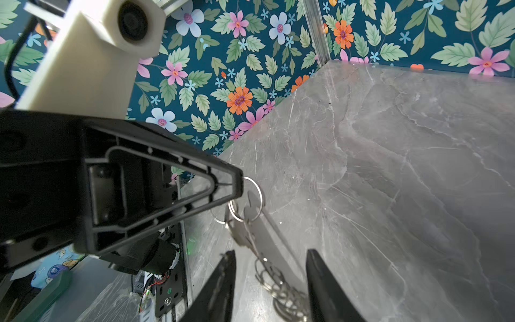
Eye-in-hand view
Input: how far till the fingertips are even with the dull-silver keys seen at (240, 235)
Report lengths in m. Just the number.
Output: 0.218
Input: How much do the fingers need to go left or right to get in line with the dull-silver keys seen at (240, 235), in m? Just the number. Use signs: + is left.
Output: 0.061
